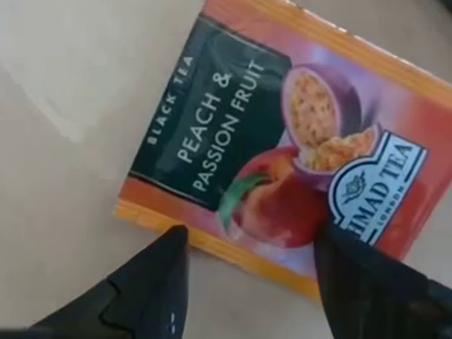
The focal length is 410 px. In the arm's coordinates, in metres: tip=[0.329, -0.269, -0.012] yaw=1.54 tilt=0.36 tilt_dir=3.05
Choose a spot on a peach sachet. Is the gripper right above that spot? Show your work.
Peach sachet: at (302, 146)
Spot straight below the gripper: (249, 252)
Offset right in the image: about 0.009 m
Offset up in the image: about 0.026 m
Image right, in the arm's axes = (cos(yaw), sin(yaw)) = (cos(1.54), sin(1.54)) = (0.031, 1.000)
Image up, in the arm's axes = (-sin(yaw), cos(yaw)) = (-1.000, 0.031)
Move = offset right * image right + offset up * image up = 0.009 * (0.031, 1.000) + 0.026 * (-1.000, 0.031) = (-0.026, 0.010) m
New position = tip + move = (0.329, -0.269) + (-0.026, 0.010) = (0.303, -0.259) m
Distance to move = sqrt((-0.026)^2 + 0.010^2) = 0.028 m
Lined up (within 0.02 m)? 0.028 >= 0.02, so no
